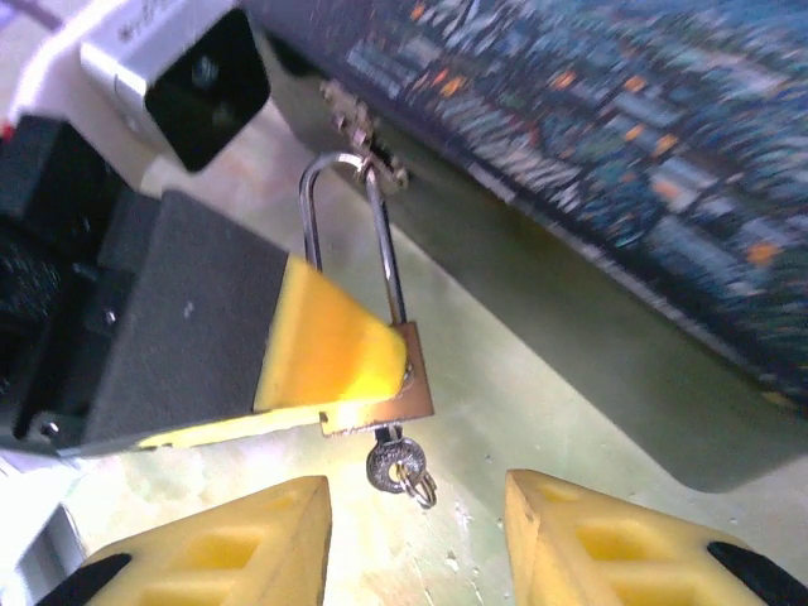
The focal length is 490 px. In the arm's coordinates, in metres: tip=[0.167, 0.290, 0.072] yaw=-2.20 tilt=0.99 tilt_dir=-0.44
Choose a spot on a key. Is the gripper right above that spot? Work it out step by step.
Key: at (399, 465)
Going straight down, the gripper lands at: (476, 527)
Error right in the picture ~ -0.013 m
Error up in the picture ~ 0.013 m
Picture right, in the arm's axes = (cos(yaw), sin(yaw)) = (cos(-2.20), sin(-2.20)) = (-0.589, -0.808)
Picture up, in the arm's axes = (-sin(yaw), cos(yaw)) = (0.808, -0.589)
Move = error right * picture right + error up * picture up = -0.013 * (-0.589, -0.808) + 0.013 * (0.808, -0.589) = (0.018, 0.003) m
New position = tip + move = (0.167, 0.290) + (0.018, 0.003) = (0.185, 0.293) m
Length of the move = sqrt(0.018**2 + 0.003**2) = 0.018 m
Lined up (within 0.02 m)? 0.018 < 0.02, so yes
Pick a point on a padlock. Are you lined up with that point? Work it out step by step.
Padlock: at (410, 379)
Going straight down, the gripper lands at: (476, 527)
Error right in the picture ~ -0.007 m
Error up in the picture ~ 0.031 m
Picture right, in the arm's axes = (cos(yaw), sin(yaw)) = (cos(-2.20), sin(-2.20)) = (-0.589, -0.808)
Picture up, in the arm's axes = (-sin(yaw), cos(yaw)) = (0.808, -0.589)
Move = error right * picture right + error up * picture up = -0.007 * (-0.589, -0.808) + 0.031 * (0.808, -0.589) = (0.029, -0.013) m
New position = tip + move = (0.167, 0.290) + (0.029, -0.013) = (0.196, 0.277) m
Length of the move = sqrt(0.029**2 + (-0.013)**2) = 0.032 m
Lined up (within 0.02 m)? 0.032 >= 0.02, so no
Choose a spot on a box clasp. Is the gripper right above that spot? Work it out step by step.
Box clasp: at (366, 145)
Going straight down, the gripper lands at: (476, 527)
Error right in the picture ~ -0.008 m
Error up in the picture ~ 0.086 m
Picture right, in the arm's axes = (cos(yaw), sin(yaw)) = (cos(-2.20), sin(-2.20)) = (-0.589, -0.808)
Picture up, in the arm's axes = (-sin(yaw), cos(yaw)) = (0.808, -0.589)
Move = error right * picture right + error up * picture up = -0.008 * (-0.589, -0.808) + 0.086 * (0.808, -0.589) = (0.074, -0.044) m
New position = tip + move = (0.167, 0.290) + (0.074, -0.044) = (0.241, 0.246) m
Length of the move = sqrt(0.074**2 + (-0.044)**2) = 0.086 m
Lined up (within 0.02 m)? 0.086 >= 0.02, so no
